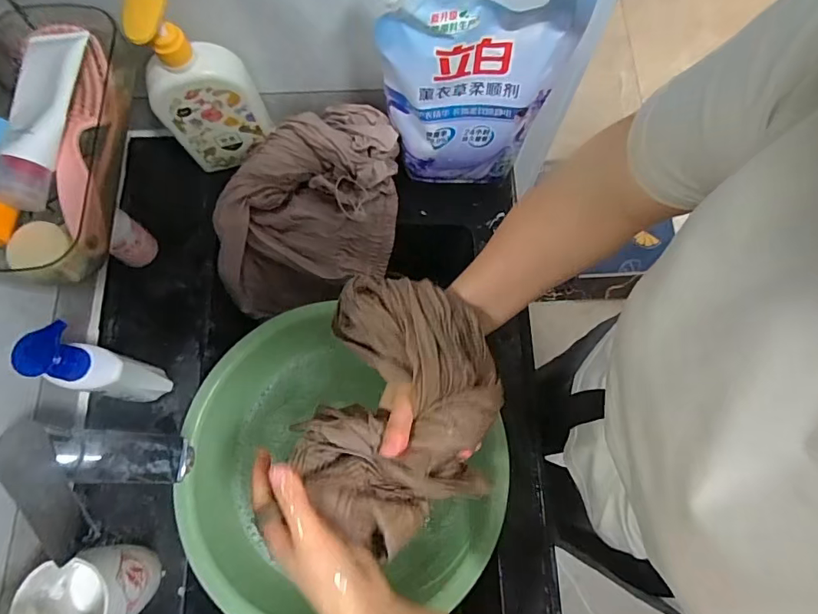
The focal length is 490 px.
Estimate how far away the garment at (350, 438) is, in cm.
38.9
